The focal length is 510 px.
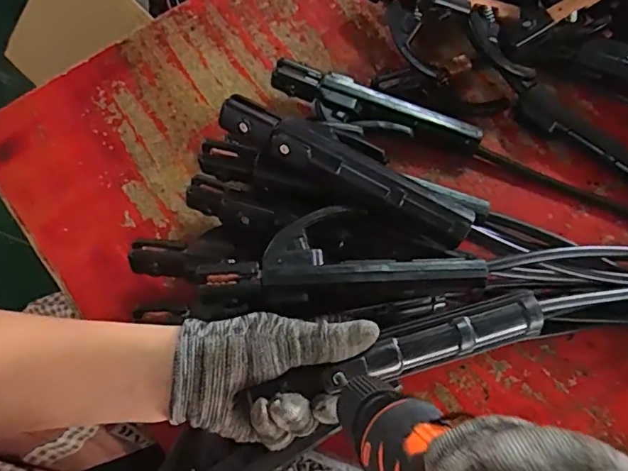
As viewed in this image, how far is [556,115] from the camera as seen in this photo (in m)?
0.47

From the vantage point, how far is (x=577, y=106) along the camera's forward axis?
50.4cm

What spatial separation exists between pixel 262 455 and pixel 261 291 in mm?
115

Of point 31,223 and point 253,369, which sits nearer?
point 253,369

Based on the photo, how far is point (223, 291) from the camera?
0.34 metres

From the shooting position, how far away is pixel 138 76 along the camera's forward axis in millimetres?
513

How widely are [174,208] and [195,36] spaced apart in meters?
0.18

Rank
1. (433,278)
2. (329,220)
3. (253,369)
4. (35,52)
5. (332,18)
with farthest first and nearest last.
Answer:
(35,52)
(332,18)
(329,220)
(433,278)
(253,369)

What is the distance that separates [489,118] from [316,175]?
21.8 cm

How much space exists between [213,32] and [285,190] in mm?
226

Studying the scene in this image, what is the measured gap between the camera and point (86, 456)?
420mm

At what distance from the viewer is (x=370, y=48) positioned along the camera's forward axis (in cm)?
51.6

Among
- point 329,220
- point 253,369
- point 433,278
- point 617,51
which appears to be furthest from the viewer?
point 617,51

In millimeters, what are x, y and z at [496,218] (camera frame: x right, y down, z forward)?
(150, -14, 415)

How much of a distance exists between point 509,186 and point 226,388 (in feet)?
1.09

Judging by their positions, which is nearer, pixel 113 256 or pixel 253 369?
pixel 253 369

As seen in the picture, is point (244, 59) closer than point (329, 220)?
No

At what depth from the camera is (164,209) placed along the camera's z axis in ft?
1.55

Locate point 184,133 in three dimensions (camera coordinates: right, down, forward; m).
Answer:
(-0.124, -0.097, 0.494)

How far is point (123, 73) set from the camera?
1.686 ft

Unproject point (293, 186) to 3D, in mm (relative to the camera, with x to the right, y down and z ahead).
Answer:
(-16, -37, 392)

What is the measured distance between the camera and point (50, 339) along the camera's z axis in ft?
0.99

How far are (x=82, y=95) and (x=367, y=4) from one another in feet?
0.98
